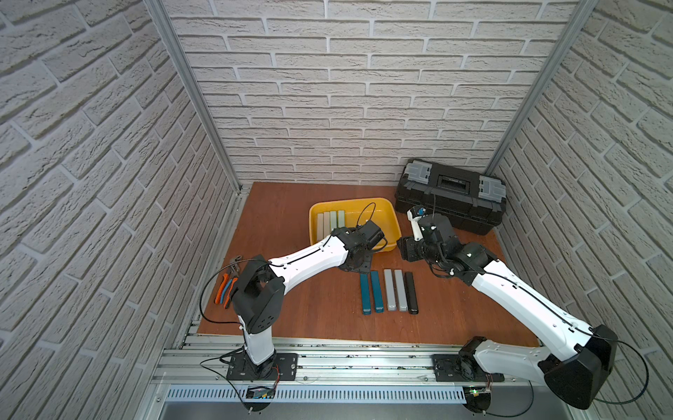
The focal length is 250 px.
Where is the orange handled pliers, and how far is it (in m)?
(225, 277), 0.921 m
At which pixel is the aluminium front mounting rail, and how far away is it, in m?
(405, 363), 0.771 m
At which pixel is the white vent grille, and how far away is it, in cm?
(443, 394), 71.9 cm
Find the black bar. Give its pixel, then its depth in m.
(413, 306), 0.858 m
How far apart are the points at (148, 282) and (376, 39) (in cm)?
98.0
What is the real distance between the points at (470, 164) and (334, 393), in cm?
105.0
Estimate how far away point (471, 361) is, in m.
0.659
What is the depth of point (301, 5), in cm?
71.5
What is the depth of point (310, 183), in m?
1.245
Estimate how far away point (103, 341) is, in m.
0.582
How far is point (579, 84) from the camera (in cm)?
73.5
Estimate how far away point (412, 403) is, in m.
0.708
